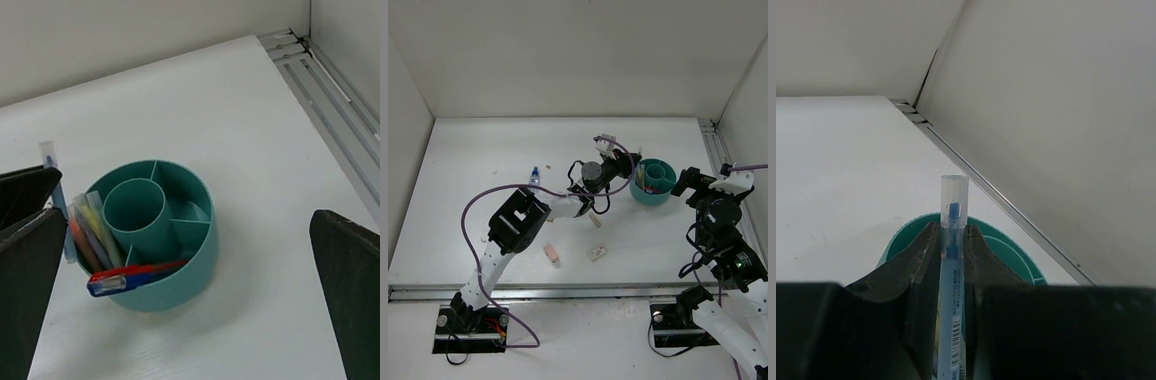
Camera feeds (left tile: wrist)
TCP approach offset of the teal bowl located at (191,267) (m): 0.097
